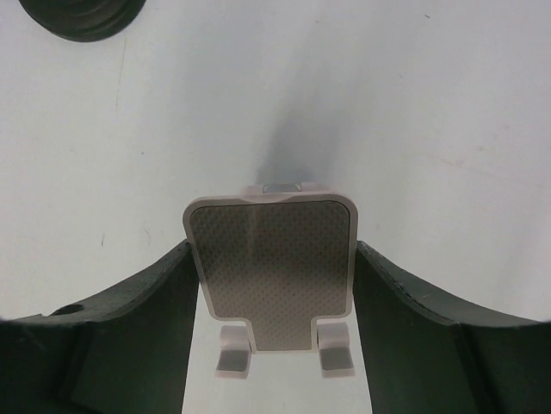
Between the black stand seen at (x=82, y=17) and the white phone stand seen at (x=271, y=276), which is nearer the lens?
white phone stand
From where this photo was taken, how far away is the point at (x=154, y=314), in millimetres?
89
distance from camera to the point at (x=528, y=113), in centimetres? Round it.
27
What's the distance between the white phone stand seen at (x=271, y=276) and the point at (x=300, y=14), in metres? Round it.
0.23
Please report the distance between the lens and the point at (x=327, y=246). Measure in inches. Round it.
5
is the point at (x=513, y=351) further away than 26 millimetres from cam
yes
